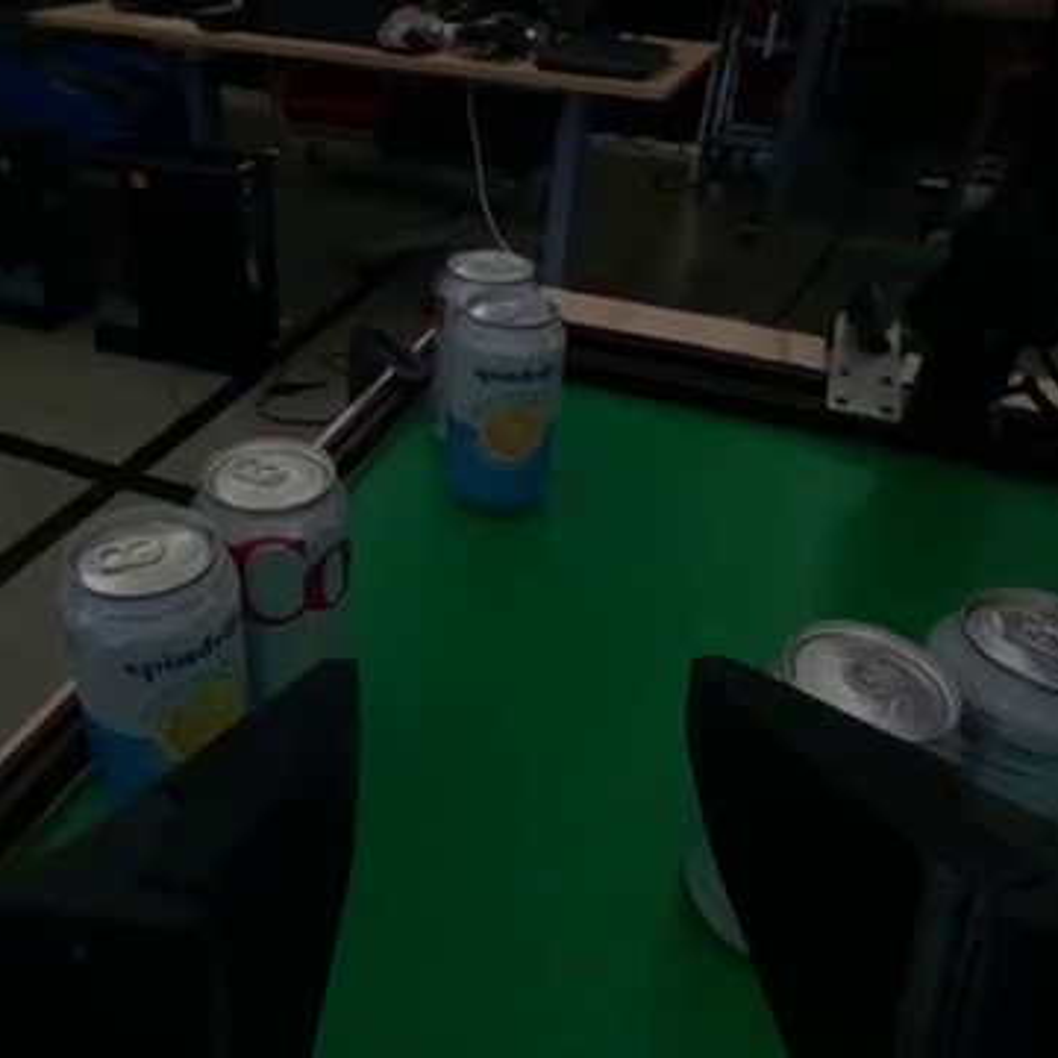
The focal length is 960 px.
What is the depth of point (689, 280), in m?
3.07
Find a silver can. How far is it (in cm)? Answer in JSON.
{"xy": [1038, 659], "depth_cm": 30.9}
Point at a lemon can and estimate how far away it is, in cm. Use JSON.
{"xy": [509, 336], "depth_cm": 52.4}
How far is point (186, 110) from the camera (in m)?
2.92
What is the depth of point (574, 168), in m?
2.53
